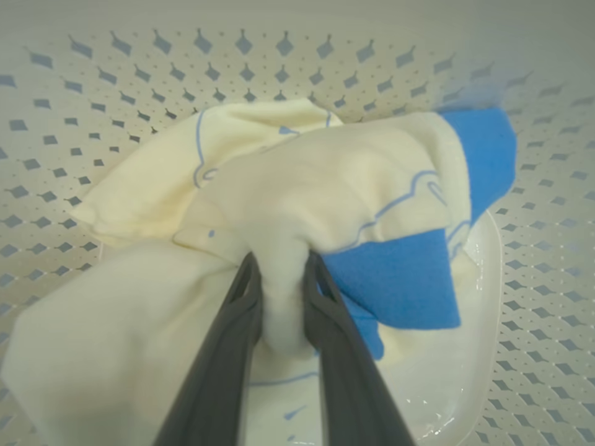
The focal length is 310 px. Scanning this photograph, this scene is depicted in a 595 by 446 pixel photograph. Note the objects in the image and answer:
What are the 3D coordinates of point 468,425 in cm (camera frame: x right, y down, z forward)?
(9.8, 11.6, 17.6)

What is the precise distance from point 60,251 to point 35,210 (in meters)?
0.028

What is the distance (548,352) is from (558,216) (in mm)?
68

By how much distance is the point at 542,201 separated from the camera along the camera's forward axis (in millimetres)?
134

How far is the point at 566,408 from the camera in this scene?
0.455 ft

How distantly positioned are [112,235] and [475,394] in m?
0.216

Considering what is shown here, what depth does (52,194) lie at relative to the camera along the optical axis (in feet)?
0.466

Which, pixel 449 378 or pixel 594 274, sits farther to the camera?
pixel 449 378

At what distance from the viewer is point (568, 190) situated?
12.1 centimetres

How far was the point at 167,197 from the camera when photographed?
0.146m

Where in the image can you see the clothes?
(323, 186)

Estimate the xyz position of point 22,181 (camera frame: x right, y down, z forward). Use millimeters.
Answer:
(-120, -18, 126)

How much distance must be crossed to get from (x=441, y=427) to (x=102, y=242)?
8.52 inches

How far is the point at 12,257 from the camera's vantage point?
138 millimetres

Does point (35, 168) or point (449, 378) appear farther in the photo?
point (449, 378)

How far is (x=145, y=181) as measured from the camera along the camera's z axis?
144mm

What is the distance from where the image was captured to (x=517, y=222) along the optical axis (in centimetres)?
15.2
